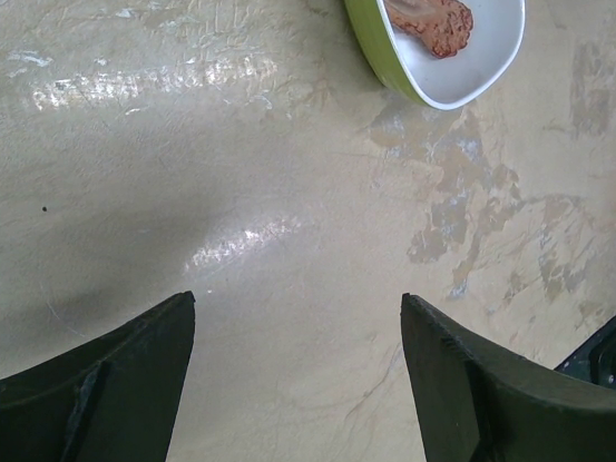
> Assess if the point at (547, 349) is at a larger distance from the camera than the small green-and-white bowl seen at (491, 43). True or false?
True.
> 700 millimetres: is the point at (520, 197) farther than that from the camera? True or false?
False.
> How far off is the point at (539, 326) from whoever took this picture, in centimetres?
38.6
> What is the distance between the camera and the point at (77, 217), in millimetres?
174
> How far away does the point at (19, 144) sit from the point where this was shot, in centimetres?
16.0
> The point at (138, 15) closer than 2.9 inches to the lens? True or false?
False.
